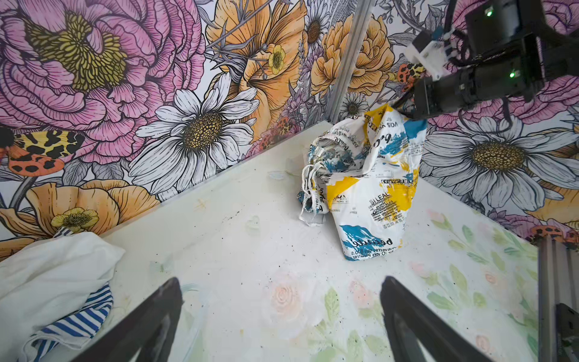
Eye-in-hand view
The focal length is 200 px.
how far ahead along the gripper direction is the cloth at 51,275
Along the gripper's pointing direction, the cloth at 51,275 lies ahead of the fingertips by 14.3 cm.
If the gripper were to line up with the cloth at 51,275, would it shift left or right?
To line up with the cloth at 51,275, the gripper must shift left.
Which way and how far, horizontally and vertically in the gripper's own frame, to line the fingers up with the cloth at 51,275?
To line the gripper up with the cloth at 51,275 in its own frame, it should move 33.0 cm left and 16.6 cm down.
